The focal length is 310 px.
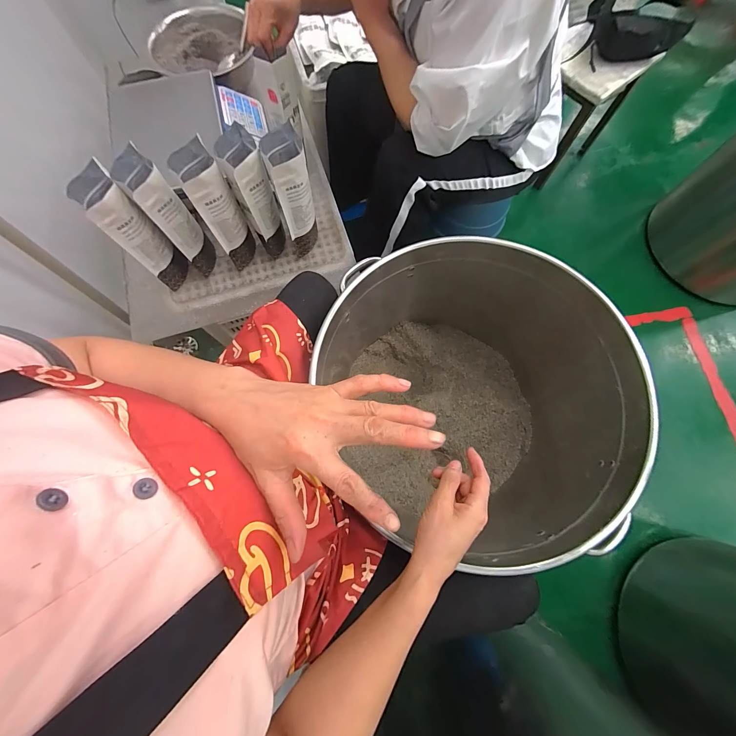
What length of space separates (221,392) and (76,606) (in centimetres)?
13.6

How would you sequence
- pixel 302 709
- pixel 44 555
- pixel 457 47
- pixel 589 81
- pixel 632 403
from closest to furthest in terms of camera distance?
1. pixel 44 555
2. pixel 302 709
3. pixel 457 47
4. pixel 632 403
5. pixel 589 81

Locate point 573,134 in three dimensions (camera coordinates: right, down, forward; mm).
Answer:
(618, -700, 934)

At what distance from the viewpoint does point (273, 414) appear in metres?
0.221

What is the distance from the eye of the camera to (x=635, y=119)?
1325 mm

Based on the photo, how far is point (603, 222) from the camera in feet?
3.502

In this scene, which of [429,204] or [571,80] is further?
[571,80]

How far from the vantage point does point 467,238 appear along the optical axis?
0.536 m

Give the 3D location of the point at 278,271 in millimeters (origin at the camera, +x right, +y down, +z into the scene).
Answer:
(-195, -211, 678)

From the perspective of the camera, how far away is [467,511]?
0.319 meters

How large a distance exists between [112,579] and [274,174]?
0.520 metres

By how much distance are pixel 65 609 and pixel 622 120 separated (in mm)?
2094

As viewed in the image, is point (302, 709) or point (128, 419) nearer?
point (128, 419)

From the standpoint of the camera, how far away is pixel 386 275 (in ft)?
1.846

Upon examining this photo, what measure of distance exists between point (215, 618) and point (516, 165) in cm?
88.5

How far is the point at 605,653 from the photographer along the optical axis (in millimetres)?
733

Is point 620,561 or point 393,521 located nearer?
point 393,521

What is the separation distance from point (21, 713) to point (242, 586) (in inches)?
3.38

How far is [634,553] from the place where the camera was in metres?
0.827

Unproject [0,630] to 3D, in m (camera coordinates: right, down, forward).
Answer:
(-0.136, 0.097, 0.115)

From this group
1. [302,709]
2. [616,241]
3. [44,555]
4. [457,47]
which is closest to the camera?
[44,555]

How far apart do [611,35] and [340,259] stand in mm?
912

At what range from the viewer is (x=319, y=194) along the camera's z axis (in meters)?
0.714
